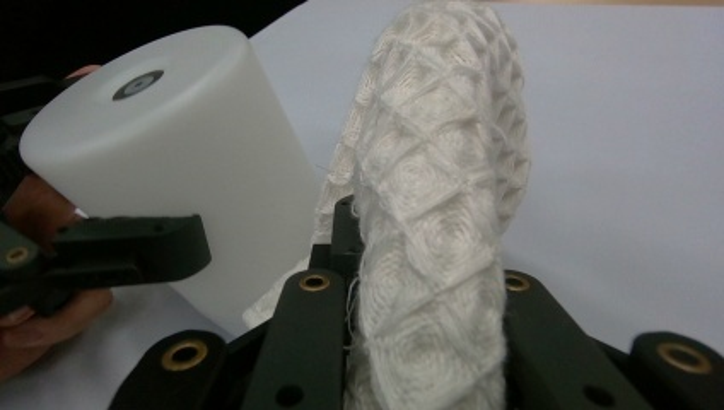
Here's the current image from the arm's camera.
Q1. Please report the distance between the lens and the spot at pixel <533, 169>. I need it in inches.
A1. 8.6 inches

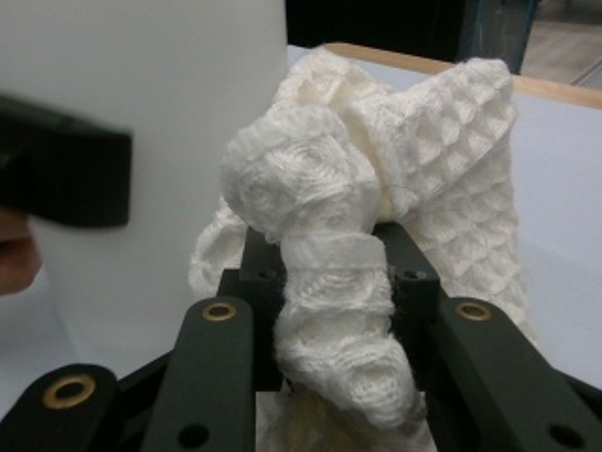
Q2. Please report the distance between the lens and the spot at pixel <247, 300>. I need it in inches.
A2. 3.0 inches

